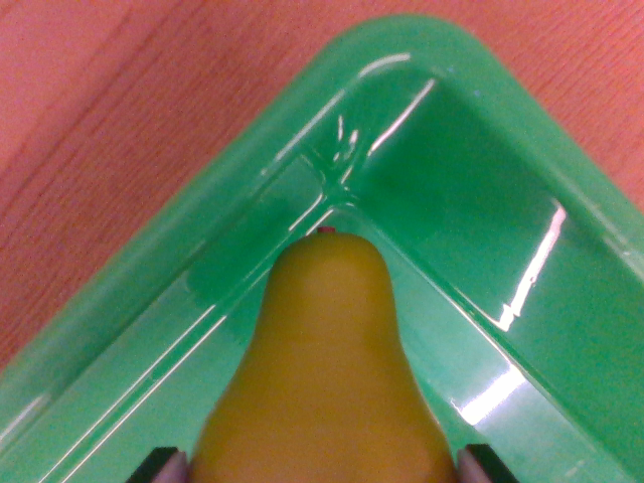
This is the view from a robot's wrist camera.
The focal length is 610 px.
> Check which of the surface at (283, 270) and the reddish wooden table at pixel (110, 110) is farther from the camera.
reddish wooden table at pixel (110, 110)
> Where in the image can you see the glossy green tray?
(483, 181)
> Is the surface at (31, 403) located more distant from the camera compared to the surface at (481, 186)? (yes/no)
No.
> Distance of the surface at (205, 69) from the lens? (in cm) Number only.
25.0
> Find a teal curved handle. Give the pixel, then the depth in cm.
Not in view.
